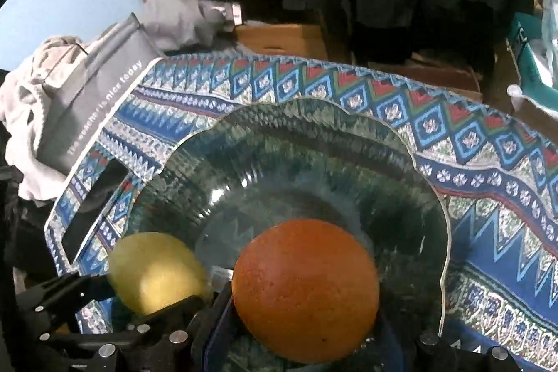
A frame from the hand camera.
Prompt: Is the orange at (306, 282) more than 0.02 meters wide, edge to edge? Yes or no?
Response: yes

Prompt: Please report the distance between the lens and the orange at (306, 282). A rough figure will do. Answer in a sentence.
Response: The estimated depth of the orange at (306, 282) from the camera is 0.09 meters.

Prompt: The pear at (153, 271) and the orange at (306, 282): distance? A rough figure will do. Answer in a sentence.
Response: The direct distance between the pear at (153, 271) and the orange at (306, 282) works out to 0.10 meters.

